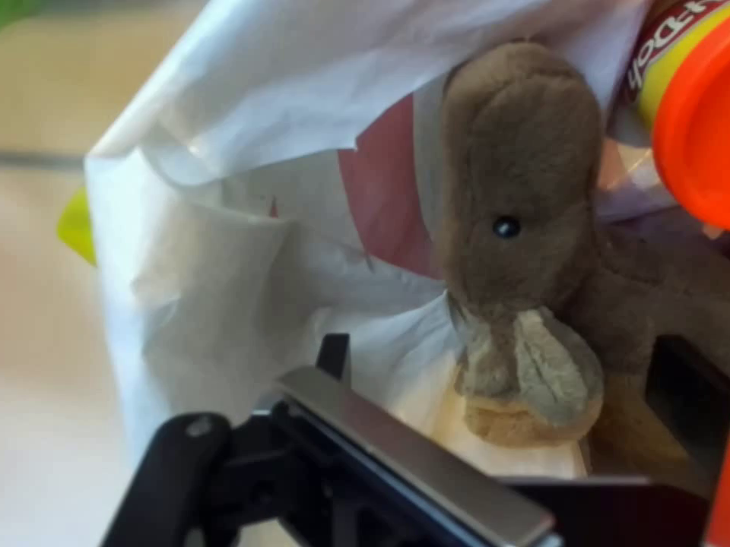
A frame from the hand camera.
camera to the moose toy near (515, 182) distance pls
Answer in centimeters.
Estimated at 13 centimeters.
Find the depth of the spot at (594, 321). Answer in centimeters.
Roughly 16 centimeters.
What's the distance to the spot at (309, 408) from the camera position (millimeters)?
Somewhere near 109 millimeters.
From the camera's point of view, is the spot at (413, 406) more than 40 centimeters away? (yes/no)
No
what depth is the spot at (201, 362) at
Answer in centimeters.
Approximately 13 centimeters.
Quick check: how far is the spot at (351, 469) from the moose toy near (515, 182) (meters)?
Close to 0.08 meters.
